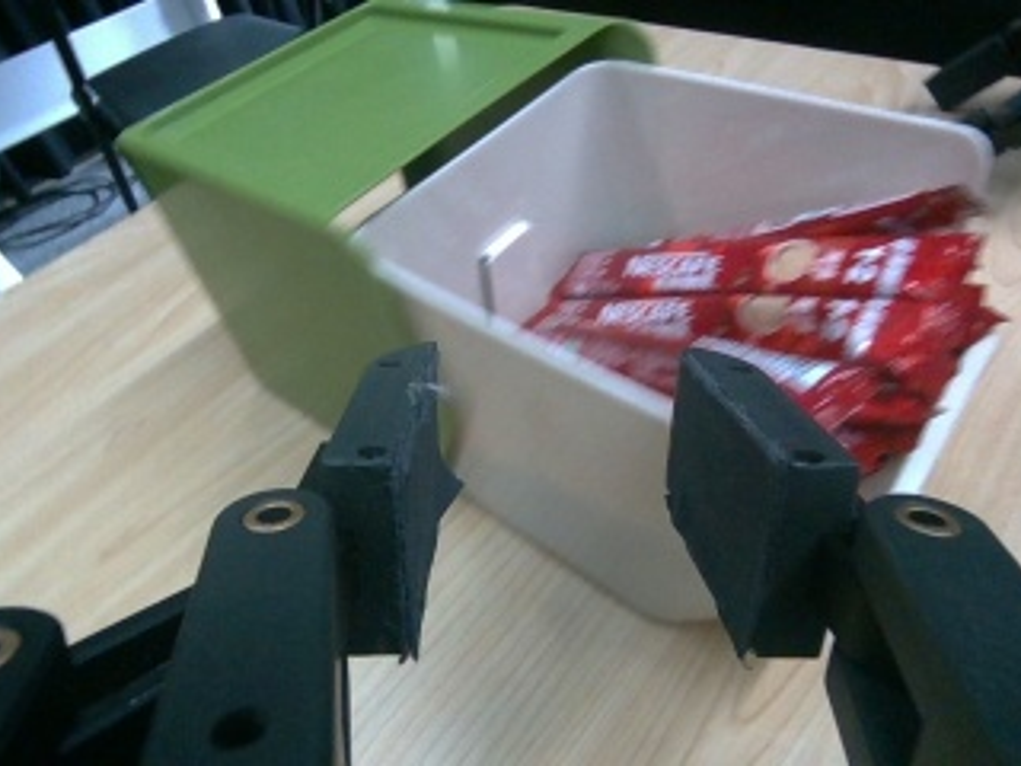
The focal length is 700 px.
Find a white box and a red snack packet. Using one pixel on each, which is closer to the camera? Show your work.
White box: at (652, 151), depth: about 26.0 cm
Red snack packet: at (840, 266), depth: about 20.1 cm
Compare the depths: 20.1 < 26.0
Closer: red snack packet
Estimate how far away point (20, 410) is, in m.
0.351
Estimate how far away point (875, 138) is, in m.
0.207
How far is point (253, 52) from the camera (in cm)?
116.5
